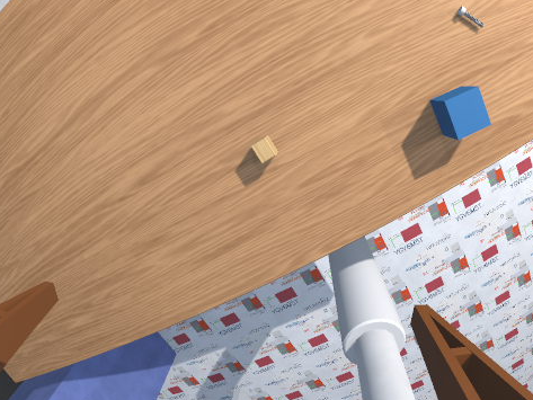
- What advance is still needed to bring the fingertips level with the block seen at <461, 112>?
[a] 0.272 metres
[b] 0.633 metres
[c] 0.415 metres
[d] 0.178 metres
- a
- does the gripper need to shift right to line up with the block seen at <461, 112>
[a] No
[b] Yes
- b
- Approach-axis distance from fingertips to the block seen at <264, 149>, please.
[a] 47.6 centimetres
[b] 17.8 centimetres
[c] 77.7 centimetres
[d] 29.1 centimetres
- d
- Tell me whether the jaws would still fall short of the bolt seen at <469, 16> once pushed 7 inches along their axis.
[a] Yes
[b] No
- a
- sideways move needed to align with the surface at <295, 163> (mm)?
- 18 millimetres to the right
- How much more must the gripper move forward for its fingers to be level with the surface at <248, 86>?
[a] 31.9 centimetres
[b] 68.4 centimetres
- a
